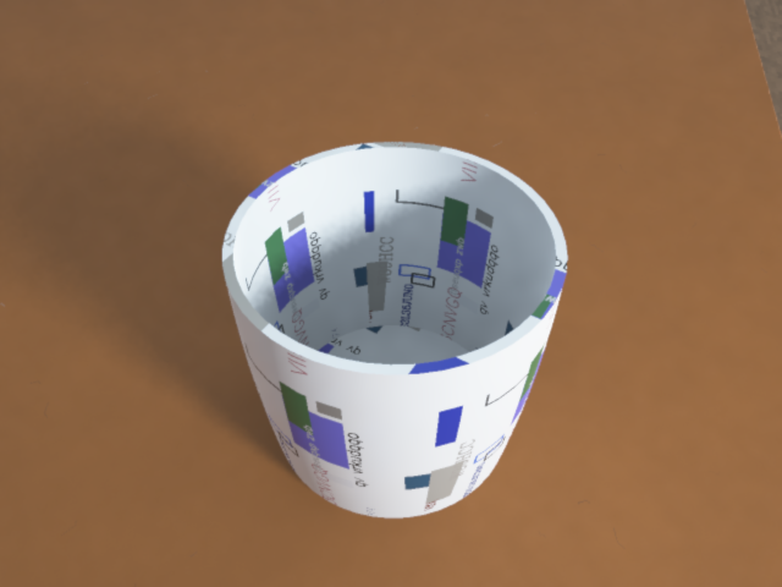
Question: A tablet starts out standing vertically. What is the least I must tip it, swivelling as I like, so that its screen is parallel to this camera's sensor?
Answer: 46°.

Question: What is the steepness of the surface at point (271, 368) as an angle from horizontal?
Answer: 89°.

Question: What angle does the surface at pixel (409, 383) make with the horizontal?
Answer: 90°.

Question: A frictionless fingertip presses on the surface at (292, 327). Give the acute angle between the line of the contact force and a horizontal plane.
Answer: 6°.

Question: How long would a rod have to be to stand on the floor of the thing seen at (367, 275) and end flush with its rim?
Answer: 11.2 centimeters.

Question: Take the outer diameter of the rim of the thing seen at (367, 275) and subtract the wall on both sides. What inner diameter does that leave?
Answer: 12.2 centimeters.

